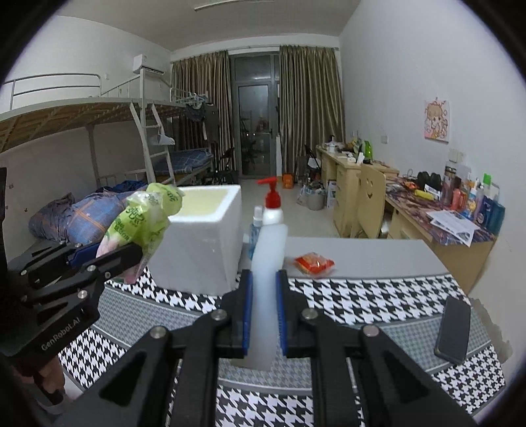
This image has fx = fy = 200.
Input: How far apart are the small orange packet at (314, 263) and the houndstooth cloth at (362, 296) in real space, point to point?
Output: 12.2 cm
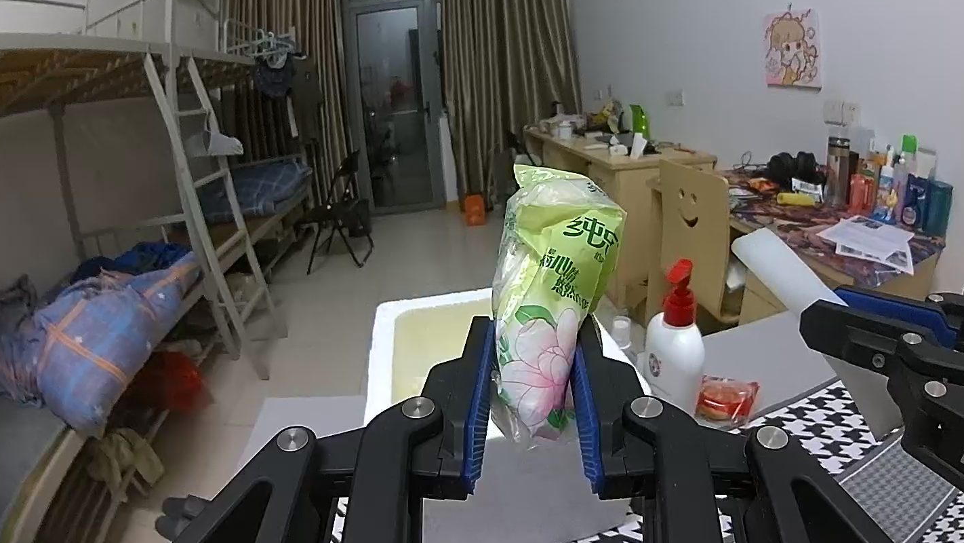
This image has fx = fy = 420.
Input: How far apart are the green tissue pack at (554, 284) and the white foam box at (405, 338) in real space, point to point?
Output: 26.3 cm
